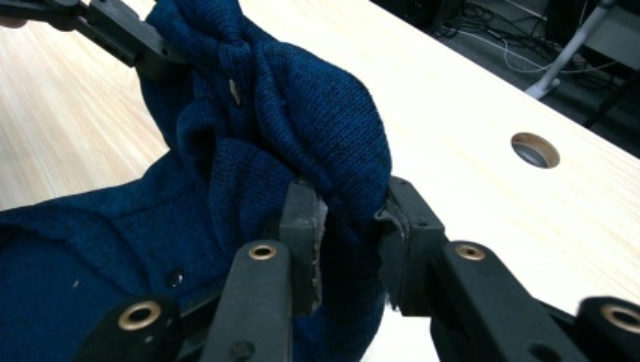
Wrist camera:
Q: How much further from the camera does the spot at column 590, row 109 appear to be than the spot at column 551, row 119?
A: 1115 millimetres
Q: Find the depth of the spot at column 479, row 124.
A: 356 millimetres
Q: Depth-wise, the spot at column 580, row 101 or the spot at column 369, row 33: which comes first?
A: the spot at column 369, row 33
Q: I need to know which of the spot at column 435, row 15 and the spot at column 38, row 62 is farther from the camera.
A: the spot at column 435, row 15
